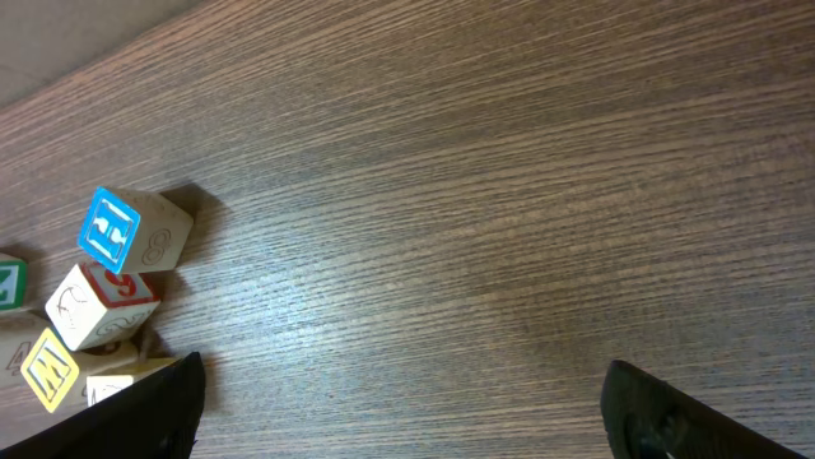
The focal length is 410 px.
- Check whether the baseball cube at pixel [57, 369] lies right of the TCP. Reply YES or NO.
- NO
- The white picture cube at pixel [117, 378]: still ahead of the fingertips after they advance 0.11 m in the direction they face? Reply YES or NO.
- NO
- how far sideways is the white picture cube at pixel [117, 378] from the tool tip
- 0.124 m left
- Is the tree cube at pixel [136, 227] less than 0.22 m from where the fingers end? Reply YES or NO.
- YES
- depth of the baseball cube at pixel [57, 369]
- approximately 0.188 m
